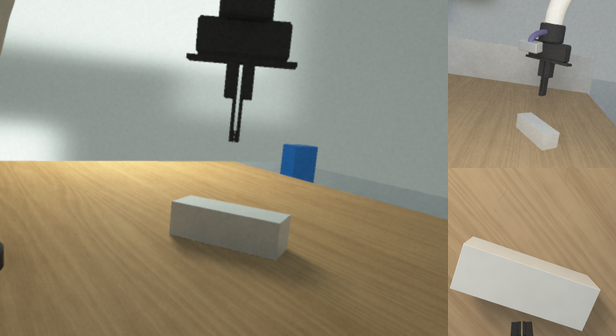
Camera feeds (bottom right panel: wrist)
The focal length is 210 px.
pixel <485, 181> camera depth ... 0.235 m.
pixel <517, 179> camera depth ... 0.237 m.
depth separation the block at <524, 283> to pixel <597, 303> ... 0.060 m.
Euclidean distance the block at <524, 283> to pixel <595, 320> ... 0.123 m.
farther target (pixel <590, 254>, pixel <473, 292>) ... Pixel <590, 254>.
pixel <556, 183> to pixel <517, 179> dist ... 0.045 m.
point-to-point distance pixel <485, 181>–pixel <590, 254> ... 0.151 m.
